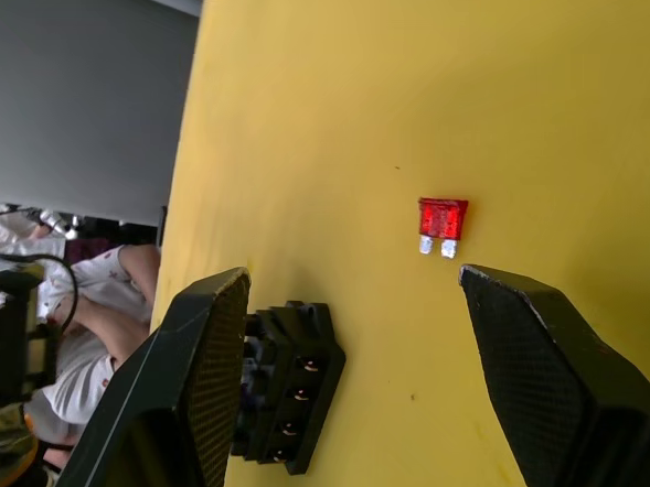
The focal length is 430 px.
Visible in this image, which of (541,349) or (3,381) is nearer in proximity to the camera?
(541,349)

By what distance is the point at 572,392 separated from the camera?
0.062 m

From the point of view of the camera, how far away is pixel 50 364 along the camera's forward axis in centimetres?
24.3

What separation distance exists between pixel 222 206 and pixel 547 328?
340mm

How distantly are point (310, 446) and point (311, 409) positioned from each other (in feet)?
0.068

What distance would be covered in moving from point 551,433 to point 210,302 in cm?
5.9

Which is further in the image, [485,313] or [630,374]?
[485,313]

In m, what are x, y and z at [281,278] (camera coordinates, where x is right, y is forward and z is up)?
(-0.025, 0.253, -0.020)

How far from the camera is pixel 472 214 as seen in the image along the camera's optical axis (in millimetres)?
135

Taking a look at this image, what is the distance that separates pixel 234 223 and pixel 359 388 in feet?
0.668

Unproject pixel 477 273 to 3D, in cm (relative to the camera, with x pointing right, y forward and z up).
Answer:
(3.5, 10.0, -0.7)

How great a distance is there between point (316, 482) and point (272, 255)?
0.420 feet

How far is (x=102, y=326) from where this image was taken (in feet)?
3.252

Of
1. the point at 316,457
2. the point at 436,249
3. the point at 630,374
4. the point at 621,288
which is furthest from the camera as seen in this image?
the point at 316,457

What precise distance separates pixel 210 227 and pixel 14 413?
21.8 cm

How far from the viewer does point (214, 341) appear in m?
0.073

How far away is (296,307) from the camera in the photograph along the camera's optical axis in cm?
20.3

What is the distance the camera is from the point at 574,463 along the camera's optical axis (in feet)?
0.209

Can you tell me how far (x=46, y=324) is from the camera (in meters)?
0.249

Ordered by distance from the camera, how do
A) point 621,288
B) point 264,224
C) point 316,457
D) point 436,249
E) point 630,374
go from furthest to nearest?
point 264,224
point 316,457
point 436,249
point 621,288
point 630,374

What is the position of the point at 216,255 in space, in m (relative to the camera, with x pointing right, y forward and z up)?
(-0.094, 0.376, -0.010)

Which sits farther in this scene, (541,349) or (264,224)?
(264,224)

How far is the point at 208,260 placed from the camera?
1.309ft
